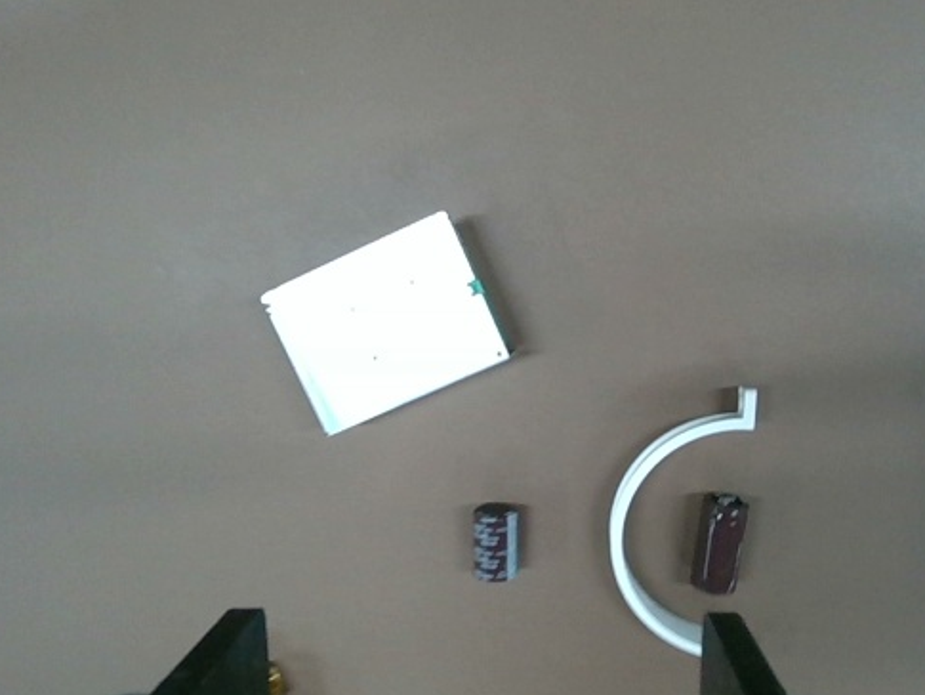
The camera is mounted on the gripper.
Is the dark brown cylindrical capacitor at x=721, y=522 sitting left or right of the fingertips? Right
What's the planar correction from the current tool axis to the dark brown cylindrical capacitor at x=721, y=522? Right by 13.3 centimetres / down by 6.1 centimetres
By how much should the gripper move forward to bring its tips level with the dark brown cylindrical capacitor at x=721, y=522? About 30.6 centimetres
